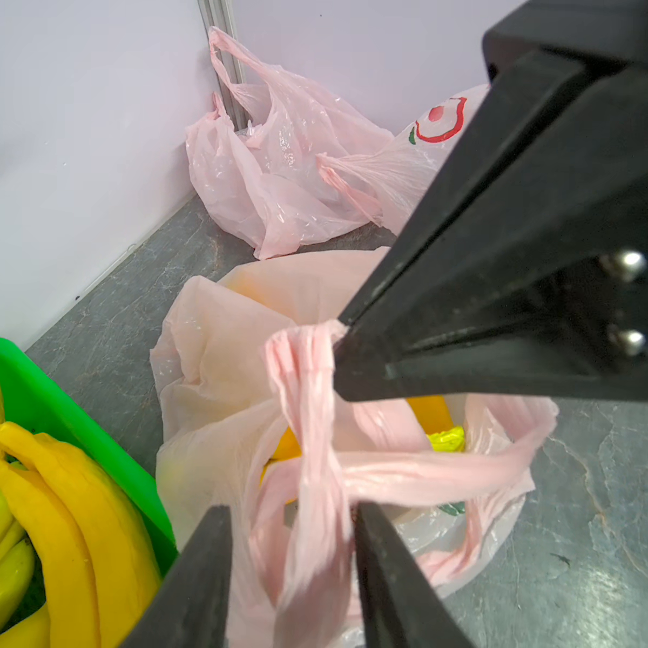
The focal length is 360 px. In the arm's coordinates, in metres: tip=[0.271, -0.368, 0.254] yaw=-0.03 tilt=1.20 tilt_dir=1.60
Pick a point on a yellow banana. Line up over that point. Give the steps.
Yellow banana: pixel (95, 500)
Going straight down, the gripper lands at: (336, 617)
Error right in the picture ≈ -0.155 m
Error up in the picture ≈ 0.055 m
Picture right, in the arm's axes = (cos(yaw), sin(yaw)) = (cos(-0.03), sin(-0.03)) = (1.000, -0.030)
Picture up, in the arm's axes = (-sin(yaw), cos(yaw)) = (0.030, 1.000)
Move = error right * picture right + error up * picture up = -0.155 * (1.000, -0.030) + 0.055 * (0.030, 1.000) = (-0.153, 0.060) m
New position = tip + move = (0.271, -0.368) + (-0.153, 0.060) = (0.118, -0.308) m
Length of the move = sqrt((-0.153)^2 + 0.060^2) = 0.164 m
Lined up before moving (within 0.02 m)? 0.164 >= 0.02, so no
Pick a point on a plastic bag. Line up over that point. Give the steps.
Plastic bag: pixel (398, 171)
Going straight down, the gripper lands at: (336, 617)
Error right in the picture ≈ 0.114 m
Error up in the picture ≈ 0.371 m
Picture right, in the arm's axes = (cos(yaw), sin(yaw)) = (cos(-0.03), sin(-0.03)) = (1.000, -0.030)
Picture up, in the arm's axes = (-sin(yaw), cos(yaw)) = (0.030, 1.000)
Move = error right * picture right + error up * picture up = 0.114 * (1.000, -0.030) + 0.371 * (0.030, 1.000) = (0.125, 0.368) m
New position = tip + move = (0.271, -0.368) + (0.125, 0.368) = (0.396, 0.000) m
Length of the move = sqrt(0.125^2 + 0.368^2) = 0.389 m
Lined up before moving (within 0.02 m)? 0.389 >= 0.02, so no
